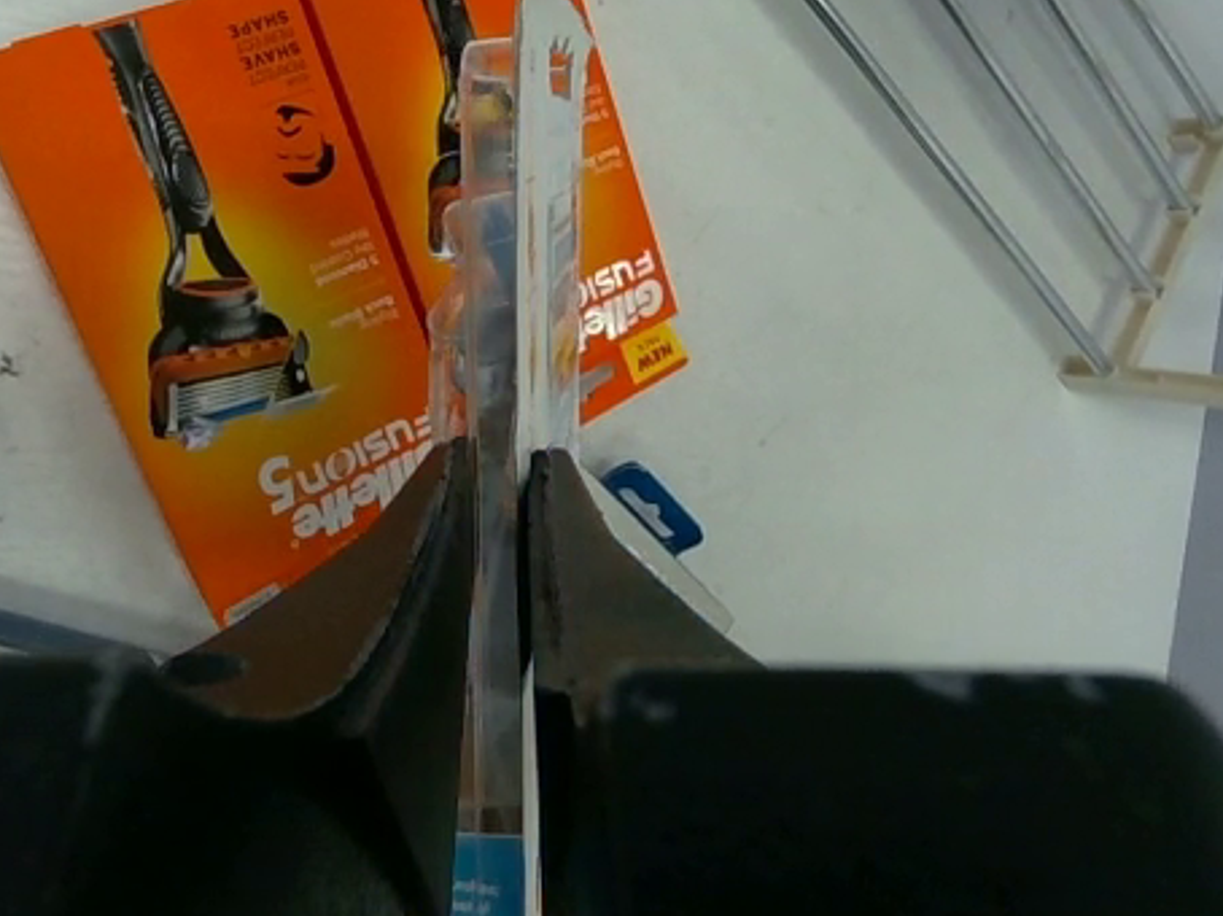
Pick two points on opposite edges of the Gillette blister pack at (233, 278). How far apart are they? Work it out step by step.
Real size ~ 9.7 cm
Edge pixels: (87, 346), (378, 212)
Size in the image = sqrt((378 - 87)**2 + (346 - 212)**2) = 320 px
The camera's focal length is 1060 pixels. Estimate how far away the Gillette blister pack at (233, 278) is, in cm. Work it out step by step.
Depth = focal length * real size / size in the image = 1060 * 9.7 / 320 = 32.1 cm
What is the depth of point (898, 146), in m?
0.509
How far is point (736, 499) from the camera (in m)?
0.473
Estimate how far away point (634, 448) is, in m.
0.439
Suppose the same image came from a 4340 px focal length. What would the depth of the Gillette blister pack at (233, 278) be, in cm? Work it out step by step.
Depth = focal length * real size / size in the image = 4340 * 9.7 / 320 = 131.6 cm
